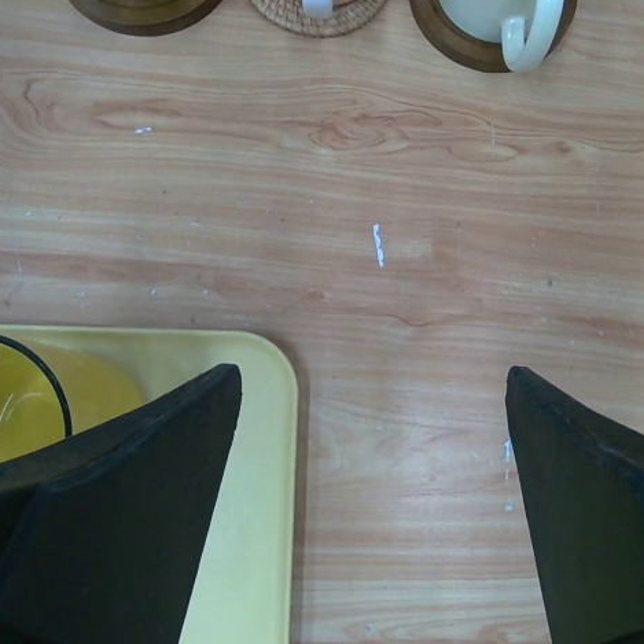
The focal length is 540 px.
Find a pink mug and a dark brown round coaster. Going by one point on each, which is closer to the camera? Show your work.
Pink mug: pixel (313, 6), depth ≈ 26.3 cm
Dark brown round coaster: pixel (155, 8), depth ≈ 31.7 cm
Compare the depths: 26.3 < 31.7
Closer: pink mug
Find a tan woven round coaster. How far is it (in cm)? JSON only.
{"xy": [286, 18], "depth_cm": 33.0}
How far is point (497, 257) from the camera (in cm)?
32.8
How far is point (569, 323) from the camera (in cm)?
32.7
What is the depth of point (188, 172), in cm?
31.6
